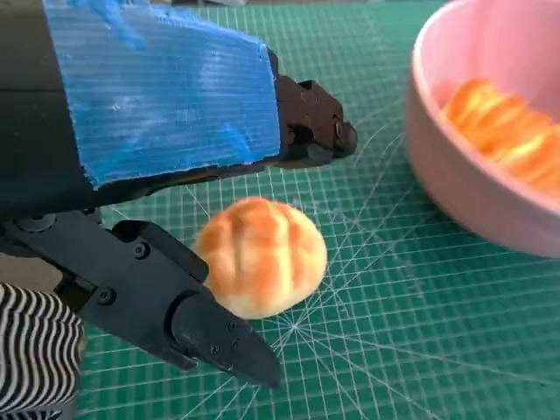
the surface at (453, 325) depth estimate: 0.214 meters
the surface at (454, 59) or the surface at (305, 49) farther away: the surface at (305, 49)
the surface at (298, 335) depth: 0.207 meters
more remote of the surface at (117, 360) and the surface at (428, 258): the surface at (428, 258)
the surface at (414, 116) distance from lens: 0.192 meters
